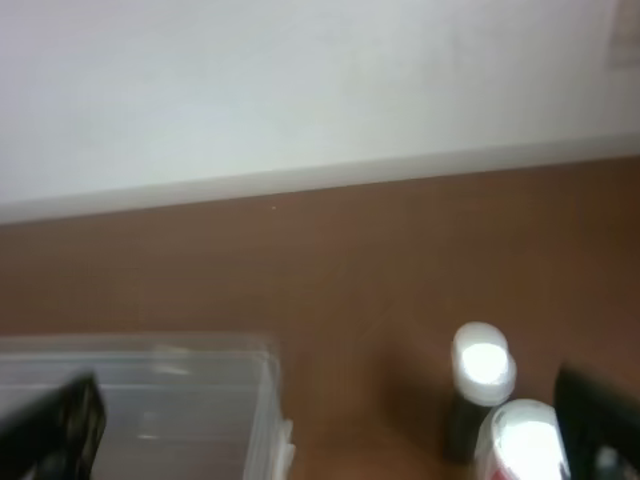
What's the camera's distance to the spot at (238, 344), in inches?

16.4 in

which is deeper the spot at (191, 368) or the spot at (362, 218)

The spot at (362, 218)

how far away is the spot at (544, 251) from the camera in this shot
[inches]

18.1 in

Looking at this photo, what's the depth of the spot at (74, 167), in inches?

25.8 in

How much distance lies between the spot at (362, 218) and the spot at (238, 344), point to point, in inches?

9.1 in

